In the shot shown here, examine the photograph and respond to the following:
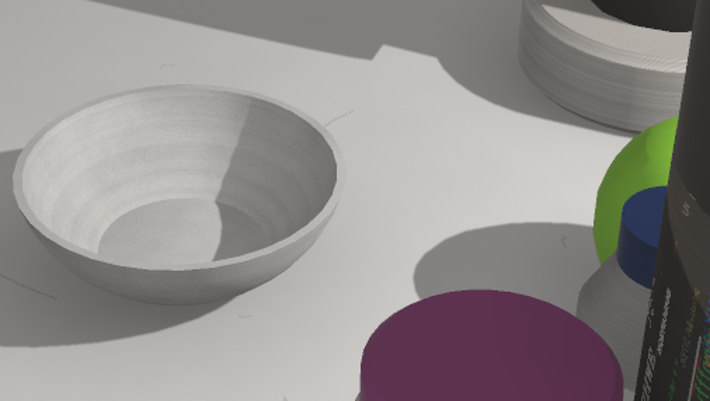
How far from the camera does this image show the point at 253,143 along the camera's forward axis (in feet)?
1.93

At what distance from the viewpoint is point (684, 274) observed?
13.39 inches

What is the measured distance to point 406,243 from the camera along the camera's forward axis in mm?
578

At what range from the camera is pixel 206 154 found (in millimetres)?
593

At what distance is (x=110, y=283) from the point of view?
1.693 ft

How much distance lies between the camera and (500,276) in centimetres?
56.4

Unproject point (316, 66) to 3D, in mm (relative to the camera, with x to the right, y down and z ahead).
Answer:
(-16, -54, 676)

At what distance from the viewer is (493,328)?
1.217ft

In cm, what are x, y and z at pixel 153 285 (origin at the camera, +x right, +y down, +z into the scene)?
(-6.2, 2.6, 50.9)

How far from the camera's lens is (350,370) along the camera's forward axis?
0.52 m

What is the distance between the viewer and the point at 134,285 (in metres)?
0.51
